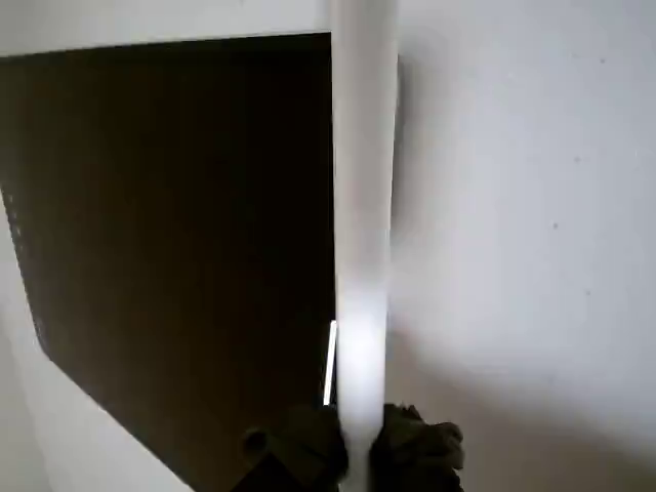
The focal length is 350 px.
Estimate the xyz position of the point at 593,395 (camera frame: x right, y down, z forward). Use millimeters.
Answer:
(83, 36, 100)

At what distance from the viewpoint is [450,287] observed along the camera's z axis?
115mm

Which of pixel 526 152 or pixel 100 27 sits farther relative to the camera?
pixel 100 27

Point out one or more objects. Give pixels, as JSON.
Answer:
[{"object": "pencil", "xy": [365, 205]}]

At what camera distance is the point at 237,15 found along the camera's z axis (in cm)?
13.1

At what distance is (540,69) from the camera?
0.283ft

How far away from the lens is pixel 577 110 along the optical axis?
84mm

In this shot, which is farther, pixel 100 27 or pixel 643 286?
pixel 100 27

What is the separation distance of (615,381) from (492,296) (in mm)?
37

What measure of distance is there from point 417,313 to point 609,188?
6.2 centimetres

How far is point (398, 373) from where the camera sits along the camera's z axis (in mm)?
137

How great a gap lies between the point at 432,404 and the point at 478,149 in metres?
0.09

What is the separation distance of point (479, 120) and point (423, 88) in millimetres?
18

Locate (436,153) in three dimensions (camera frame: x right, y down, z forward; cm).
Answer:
(4.0, -3.4, 10.5)

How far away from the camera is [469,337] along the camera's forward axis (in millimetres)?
116

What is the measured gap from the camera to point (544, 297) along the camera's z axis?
3.94 inches

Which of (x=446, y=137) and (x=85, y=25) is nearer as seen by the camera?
(x=446, y=137)

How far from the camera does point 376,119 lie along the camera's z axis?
0.07 meters
